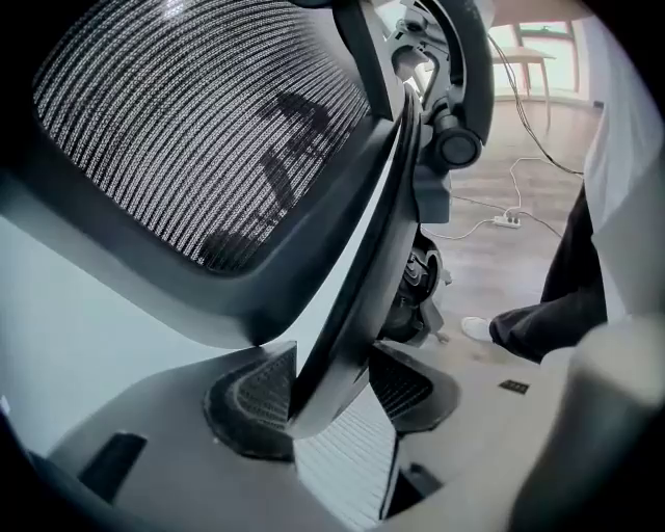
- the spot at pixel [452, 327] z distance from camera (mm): 799
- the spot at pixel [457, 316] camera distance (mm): 807
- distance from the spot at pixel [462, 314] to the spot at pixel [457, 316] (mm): 35
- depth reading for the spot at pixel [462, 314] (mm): 791
